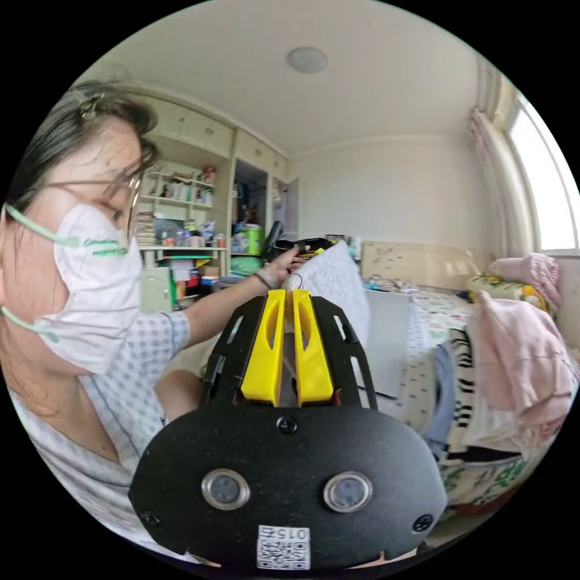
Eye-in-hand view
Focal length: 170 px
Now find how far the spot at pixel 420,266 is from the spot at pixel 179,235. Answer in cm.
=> 307.0 centimeters
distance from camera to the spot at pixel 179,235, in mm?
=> 1697 millimeters
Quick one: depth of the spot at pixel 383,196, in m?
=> 2.019 meters
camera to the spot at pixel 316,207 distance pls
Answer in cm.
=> 262.0 centimeters
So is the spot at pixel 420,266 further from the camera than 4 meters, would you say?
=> no
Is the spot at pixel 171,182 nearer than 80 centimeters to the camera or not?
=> no
